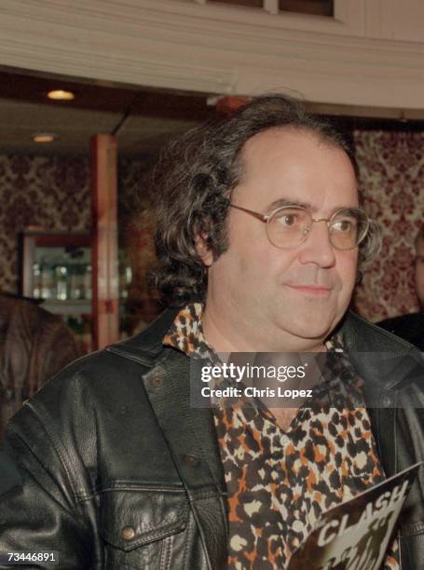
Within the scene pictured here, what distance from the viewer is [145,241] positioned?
1913mm

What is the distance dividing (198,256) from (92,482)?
39 cm

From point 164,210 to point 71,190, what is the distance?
5.16m

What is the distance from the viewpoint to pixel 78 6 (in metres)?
2.47

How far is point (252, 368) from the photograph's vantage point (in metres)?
1.10

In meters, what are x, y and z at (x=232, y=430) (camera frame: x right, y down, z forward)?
(0.03, 0.19, 1.06)

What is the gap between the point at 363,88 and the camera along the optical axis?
3.05m

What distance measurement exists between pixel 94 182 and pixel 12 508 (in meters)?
2.38

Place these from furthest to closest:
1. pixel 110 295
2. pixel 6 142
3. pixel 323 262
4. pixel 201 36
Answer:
pixel 6 142 → pixel 110 295 → pixel 201 36 → pixel 323 262

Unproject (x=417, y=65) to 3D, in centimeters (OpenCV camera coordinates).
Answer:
(82, -87, 313)

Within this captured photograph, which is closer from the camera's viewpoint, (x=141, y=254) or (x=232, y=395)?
(x=232, y=395)

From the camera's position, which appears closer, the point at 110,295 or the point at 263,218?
the point at 263,218

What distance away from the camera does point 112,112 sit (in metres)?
4.46

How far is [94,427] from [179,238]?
1.19 ft

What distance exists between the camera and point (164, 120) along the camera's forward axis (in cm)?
469

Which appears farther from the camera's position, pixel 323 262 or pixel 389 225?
pixel 389 225

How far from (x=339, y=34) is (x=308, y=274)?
222 centimetres

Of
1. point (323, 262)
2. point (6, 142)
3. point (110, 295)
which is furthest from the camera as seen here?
point (6, 142)

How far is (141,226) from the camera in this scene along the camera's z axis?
1.50 metres

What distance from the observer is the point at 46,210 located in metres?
6.29

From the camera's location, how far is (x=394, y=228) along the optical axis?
376cm

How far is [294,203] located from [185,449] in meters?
0.35

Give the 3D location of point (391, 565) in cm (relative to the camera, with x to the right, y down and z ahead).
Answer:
(24, 38, 107)
